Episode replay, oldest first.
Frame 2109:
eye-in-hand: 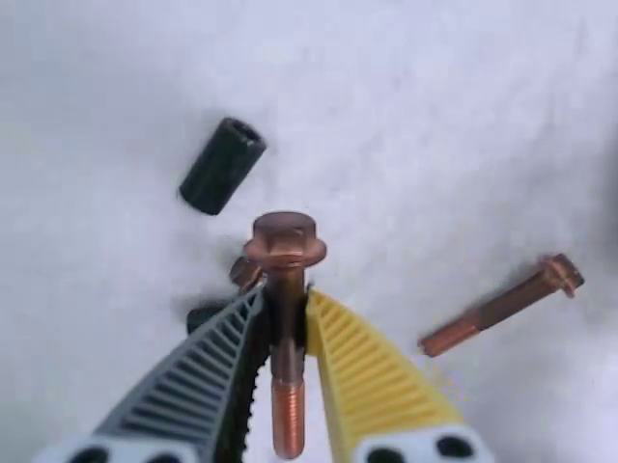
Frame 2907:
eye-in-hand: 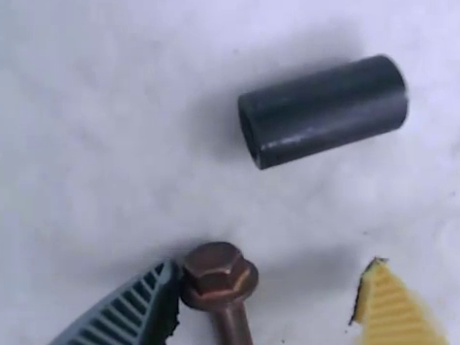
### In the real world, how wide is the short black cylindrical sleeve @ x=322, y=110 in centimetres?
about 2 cm

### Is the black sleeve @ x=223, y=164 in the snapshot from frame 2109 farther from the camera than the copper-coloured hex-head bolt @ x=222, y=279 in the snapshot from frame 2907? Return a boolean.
true

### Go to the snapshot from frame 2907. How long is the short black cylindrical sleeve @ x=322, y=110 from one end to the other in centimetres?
about 4 cm

